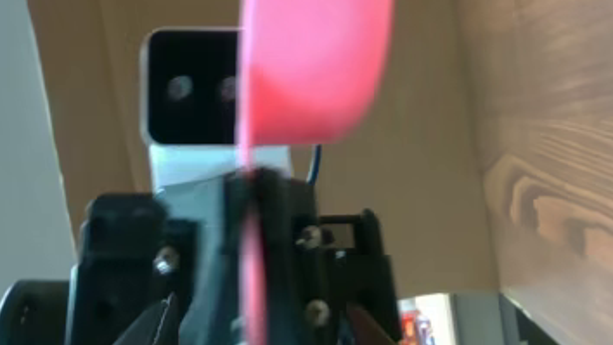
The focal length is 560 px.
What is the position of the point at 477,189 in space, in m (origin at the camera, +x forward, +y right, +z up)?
(0.973, 0.283, -0.027)

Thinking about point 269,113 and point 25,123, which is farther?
point 25,123

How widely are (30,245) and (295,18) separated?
237.0 cm

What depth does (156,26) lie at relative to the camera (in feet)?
2.971

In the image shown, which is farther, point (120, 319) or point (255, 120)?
point (120, 319)

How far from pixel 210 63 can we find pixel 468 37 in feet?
2.539

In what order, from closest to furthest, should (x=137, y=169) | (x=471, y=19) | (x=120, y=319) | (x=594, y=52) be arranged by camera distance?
(x=120, y=319), (x=594, y=52), (x=471, y=19), (x=137, y=169)

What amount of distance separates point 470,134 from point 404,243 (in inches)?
8.42

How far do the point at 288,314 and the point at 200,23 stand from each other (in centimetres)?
86.7

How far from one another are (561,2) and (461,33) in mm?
356

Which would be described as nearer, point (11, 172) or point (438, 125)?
point (438, 125)

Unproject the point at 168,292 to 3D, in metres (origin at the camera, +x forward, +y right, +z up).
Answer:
(0.159, -0.039, -0.033)

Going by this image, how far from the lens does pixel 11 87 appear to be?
2.080 metres

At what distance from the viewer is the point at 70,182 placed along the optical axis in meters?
0.928

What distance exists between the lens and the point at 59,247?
7.185 ft

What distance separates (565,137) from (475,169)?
34.3cm

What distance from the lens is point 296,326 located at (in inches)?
4.16

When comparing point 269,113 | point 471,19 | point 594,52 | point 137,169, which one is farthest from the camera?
point 137,169

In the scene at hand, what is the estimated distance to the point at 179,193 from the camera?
0.466 feet

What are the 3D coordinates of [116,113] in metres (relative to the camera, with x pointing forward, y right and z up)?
(0.918, -0.320, 0.099)

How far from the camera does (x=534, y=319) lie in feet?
2.786

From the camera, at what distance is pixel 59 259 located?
2.191 m

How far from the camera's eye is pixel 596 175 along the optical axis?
22.87 inches
